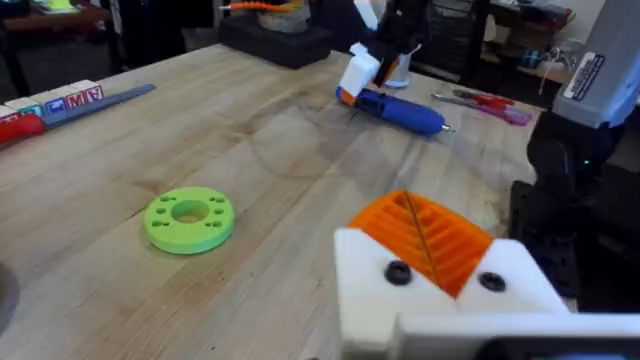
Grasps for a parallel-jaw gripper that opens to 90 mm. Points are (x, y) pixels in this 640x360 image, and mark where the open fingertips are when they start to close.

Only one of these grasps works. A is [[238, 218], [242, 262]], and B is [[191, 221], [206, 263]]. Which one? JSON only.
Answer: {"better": "B", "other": "finger_hits_object"}

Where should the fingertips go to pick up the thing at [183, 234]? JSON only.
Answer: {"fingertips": [[188, 267], [190, 221]]}

